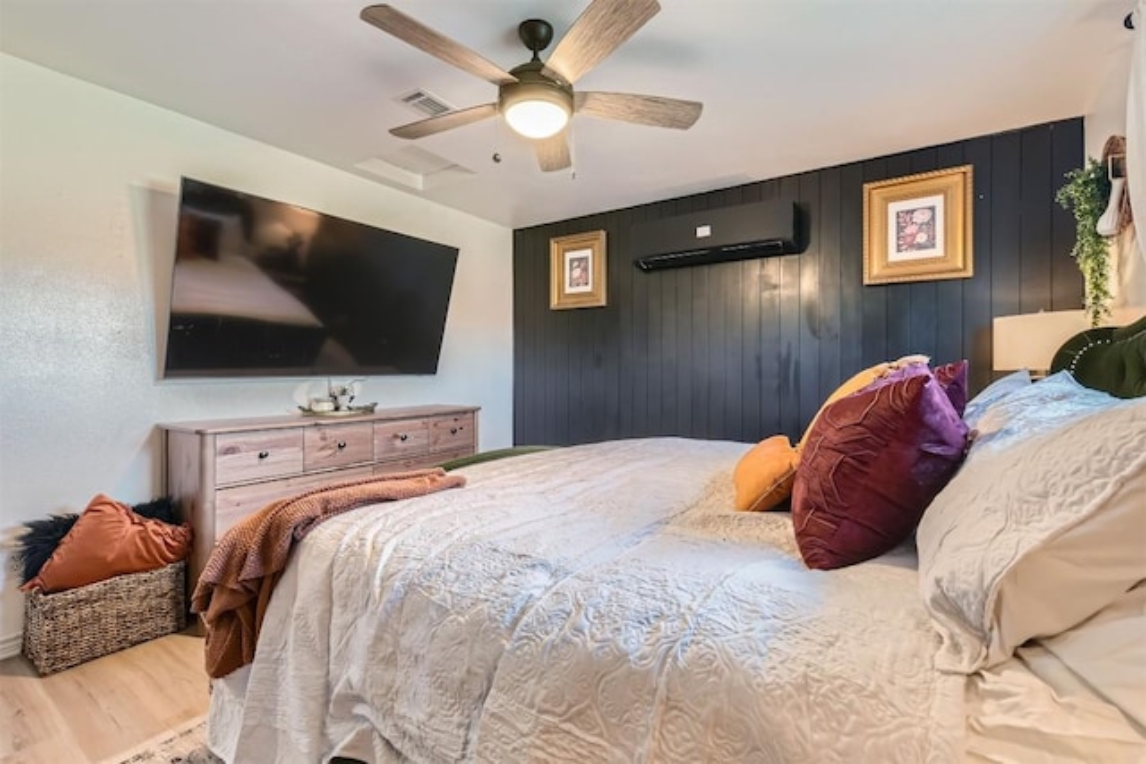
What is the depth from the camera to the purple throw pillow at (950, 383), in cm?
140.2
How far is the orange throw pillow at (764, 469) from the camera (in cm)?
151.7
